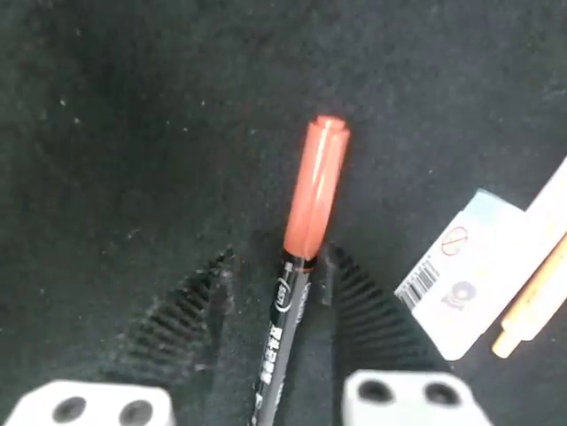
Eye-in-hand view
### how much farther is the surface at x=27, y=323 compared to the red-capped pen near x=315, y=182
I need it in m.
0.026 m

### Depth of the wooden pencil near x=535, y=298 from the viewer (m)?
0.136 m

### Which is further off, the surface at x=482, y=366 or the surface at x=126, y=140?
The surface at x=482, y=366

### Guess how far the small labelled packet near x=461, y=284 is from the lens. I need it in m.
0.122 m

